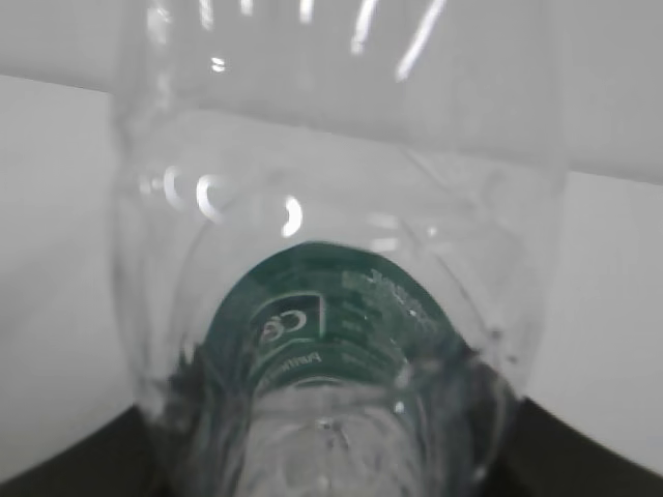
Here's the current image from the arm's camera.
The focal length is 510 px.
> Which has the larger distance to the camera, the spot at column 105, row 445 or the spot at column 518, row 162?
The spot at column 518, row 162
> Of the spot at column 10, row 457 and the spot at column 639, row 229, which has the smaller depth?
The spot at column 10, row 457
> The spot at column 70, row 437 is how far from the camera (meters)?
0.210 meters
> Could you estimate how far the spot at column 461, row 429 is from the camera (meters)?
0.085 meters
> I want to know how far the spot at column 2, row 60 is from the camera. (in meters)
0.557 meters
